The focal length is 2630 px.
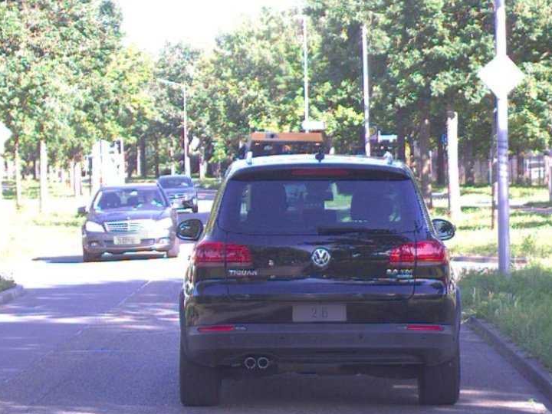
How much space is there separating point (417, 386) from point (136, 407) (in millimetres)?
1989

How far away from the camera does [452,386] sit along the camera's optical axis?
54.6 ft

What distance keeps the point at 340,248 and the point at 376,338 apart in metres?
0.59

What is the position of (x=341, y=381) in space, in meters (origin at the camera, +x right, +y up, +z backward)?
(0.42, -1.11, -16.75)

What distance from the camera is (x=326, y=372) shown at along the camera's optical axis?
53.9 ft

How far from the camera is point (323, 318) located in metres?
16.2

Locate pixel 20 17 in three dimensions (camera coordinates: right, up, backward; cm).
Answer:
(-580, 428, -5988)

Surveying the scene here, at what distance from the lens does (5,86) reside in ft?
206

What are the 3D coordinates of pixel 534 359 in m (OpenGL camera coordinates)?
(2.10, -1.23, -21.33)

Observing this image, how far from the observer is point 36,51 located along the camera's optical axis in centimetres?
6108

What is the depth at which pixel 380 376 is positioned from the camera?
1673 centimetres

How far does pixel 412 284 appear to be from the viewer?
16.2 meters

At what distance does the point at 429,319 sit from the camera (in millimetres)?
16182

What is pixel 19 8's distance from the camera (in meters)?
59.9
